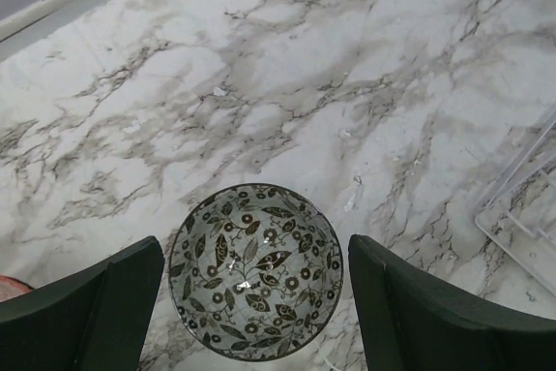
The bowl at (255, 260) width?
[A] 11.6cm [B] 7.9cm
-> [A]
